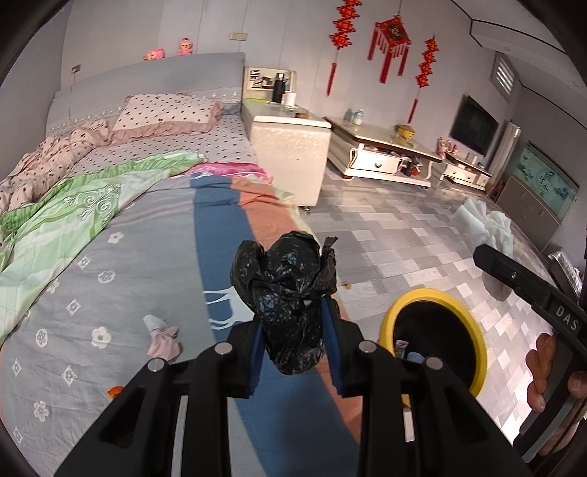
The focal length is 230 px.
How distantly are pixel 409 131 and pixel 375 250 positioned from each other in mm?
1954

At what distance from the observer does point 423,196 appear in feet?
7.228

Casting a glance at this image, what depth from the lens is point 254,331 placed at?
9.2 centimetres

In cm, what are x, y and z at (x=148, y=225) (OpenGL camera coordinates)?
(-37.0, 6.4, -49.0)

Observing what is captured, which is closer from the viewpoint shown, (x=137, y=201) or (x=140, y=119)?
(x=137, y=201)

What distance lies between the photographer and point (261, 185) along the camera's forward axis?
2.050 ft

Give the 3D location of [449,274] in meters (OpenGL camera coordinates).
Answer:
(1.105, -0.174, -1.314)

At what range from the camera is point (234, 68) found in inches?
54.15

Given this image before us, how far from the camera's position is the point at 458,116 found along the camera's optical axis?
2.372 meters

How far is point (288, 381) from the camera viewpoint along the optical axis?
28.8 centimetres

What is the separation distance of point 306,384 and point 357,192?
183.3 cm

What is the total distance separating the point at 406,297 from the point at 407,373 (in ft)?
1.258

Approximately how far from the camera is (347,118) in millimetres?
2208

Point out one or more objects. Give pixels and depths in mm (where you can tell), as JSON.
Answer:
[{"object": "yellow-rimmed bin", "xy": [433, 330], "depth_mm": 434}, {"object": "tiled floor", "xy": [404, 239], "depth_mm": 1505}, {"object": "bed", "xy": [110, 257], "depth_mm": 399}, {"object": "pink cloth wad", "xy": [163, 339], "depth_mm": 277}, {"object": "orange scrap", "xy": [116, 391]}]

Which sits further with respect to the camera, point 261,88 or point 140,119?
point 261,88

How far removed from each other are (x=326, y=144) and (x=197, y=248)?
1.047 metres

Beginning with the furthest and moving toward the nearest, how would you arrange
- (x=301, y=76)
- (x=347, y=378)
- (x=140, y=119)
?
1. (x=301, y=76)
2. (x=140, y=119)
3. (x=347, y=378)

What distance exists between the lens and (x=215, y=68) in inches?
51.89
